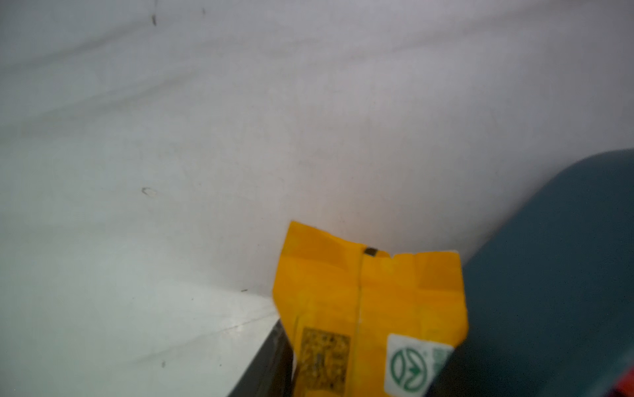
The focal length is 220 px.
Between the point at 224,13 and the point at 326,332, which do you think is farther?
the point at 224,13

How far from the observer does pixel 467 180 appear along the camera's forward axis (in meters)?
0.105

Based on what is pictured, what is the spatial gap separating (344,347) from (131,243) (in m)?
0.099

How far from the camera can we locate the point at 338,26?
9.2 centimetres

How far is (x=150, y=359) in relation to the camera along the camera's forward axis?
105 millimetres

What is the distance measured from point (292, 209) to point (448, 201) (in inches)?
2.89

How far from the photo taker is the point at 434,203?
10.5 cm

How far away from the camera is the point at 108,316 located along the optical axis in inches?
3.97

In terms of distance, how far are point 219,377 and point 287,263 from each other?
0.273 feet

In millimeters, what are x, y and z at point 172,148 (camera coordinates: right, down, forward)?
(-63, -19, 93)

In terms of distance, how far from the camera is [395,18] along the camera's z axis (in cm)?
9.3

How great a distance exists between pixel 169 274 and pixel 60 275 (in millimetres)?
45

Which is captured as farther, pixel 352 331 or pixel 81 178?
pixel 81 178

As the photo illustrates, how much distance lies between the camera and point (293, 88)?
9.4cm

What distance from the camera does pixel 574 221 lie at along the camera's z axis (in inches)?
3.27

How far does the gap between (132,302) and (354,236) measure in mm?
106

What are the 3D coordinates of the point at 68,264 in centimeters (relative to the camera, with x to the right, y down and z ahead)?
(-11.0, 2.7, 9.6)

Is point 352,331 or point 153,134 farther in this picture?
point 153,134

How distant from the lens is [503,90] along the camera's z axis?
101mm

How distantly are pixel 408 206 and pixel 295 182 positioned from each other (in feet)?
0.178

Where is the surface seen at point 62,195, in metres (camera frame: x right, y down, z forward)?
(-0.108, -0.001, 0.092)
